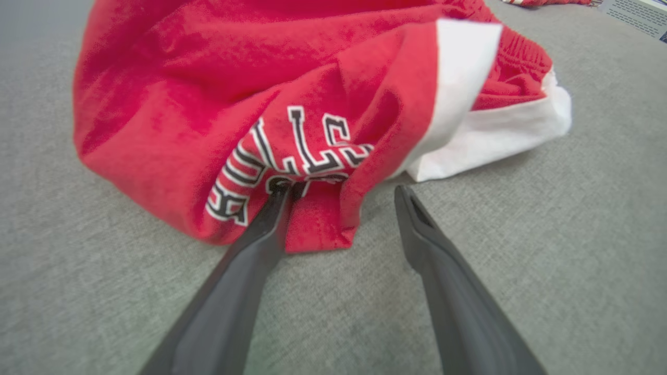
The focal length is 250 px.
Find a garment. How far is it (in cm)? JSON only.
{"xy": [355, 108], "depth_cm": 8.4}
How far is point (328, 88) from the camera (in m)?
0.082
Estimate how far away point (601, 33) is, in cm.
26.0
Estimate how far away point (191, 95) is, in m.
0.099
